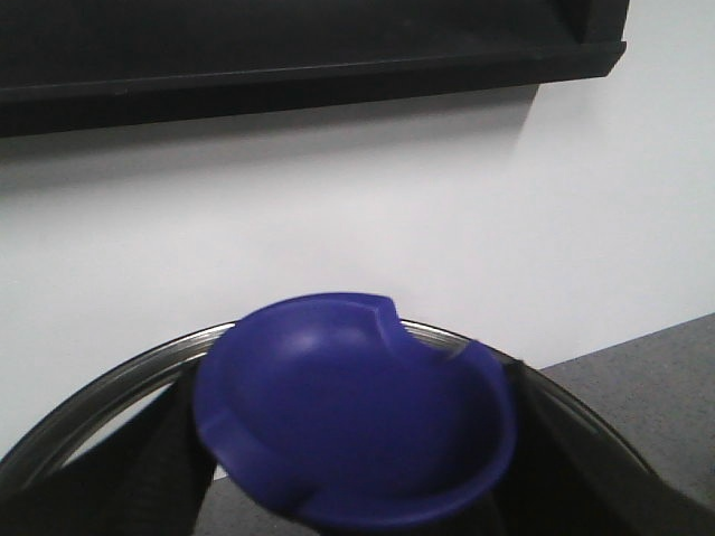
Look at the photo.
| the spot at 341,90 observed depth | 30.7 cm |
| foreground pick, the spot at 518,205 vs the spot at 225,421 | the spot at 225,421 |
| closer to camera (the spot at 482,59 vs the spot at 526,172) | the spot at 482,59 |
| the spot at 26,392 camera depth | 36.9 cm |
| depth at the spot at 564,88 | 44.9 cm |
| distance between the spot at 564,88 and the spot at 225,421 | 43.8 cm |
